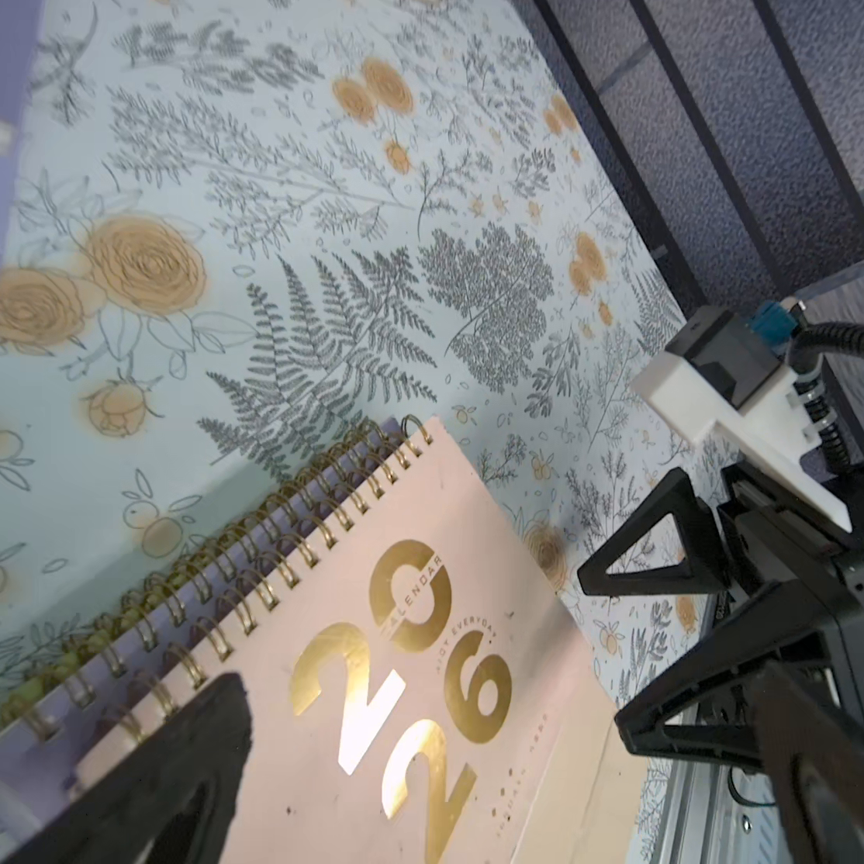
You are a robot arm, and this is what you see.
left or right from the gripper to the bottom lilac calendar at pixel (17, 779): left
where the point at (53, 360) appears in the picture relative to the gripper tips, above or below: above
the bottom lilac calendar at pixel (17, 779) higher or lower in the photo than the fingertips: lower
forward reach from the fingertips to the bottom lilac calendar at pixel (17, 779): 0.007 m
